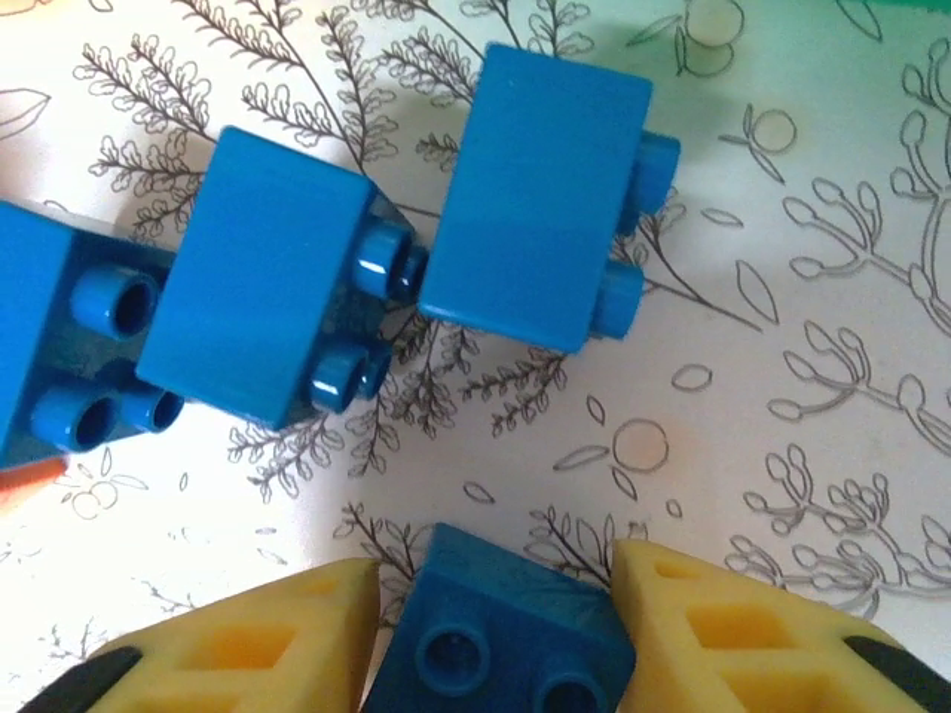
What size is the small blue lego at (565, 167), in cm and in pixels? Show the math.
Actual size ≈ 3.1 cm
Opposite edges: (519, 339), (592, 68)
Size in pixels = √((592 - 519)² + (339 - 68)²) = 281 px
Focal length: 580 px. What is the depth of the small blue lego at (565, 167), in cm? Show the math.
Distance from the camera = focal length × actual size / size in pixels = 580 × 3.1 / 281 = 6.4 cm
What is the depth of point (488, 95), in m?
0.064
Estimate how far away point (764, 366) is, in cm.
9.4
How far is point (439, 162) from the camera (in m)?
0.096
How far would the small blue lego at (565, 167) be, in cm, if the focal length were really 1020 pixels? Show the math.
Distance from the camera = focal length × actual size / size in pixels = 1020 × 3.1 / 281 = 11.3 cm
